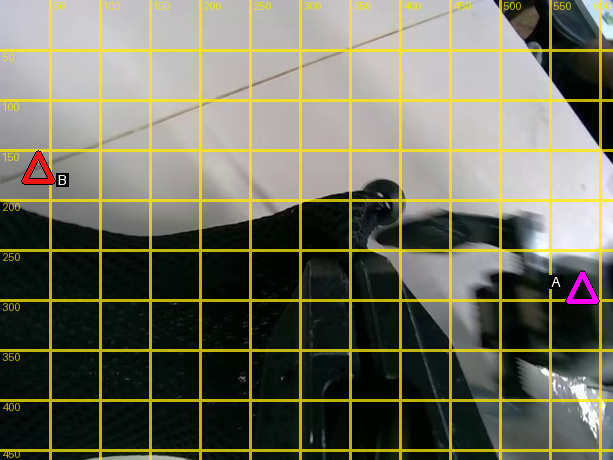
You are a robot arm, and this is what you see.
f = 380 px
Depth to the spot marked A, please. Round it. about 17 centimeters
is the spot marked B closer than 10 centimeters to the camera no
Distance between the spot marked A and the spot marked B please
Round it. about 25 centimeters
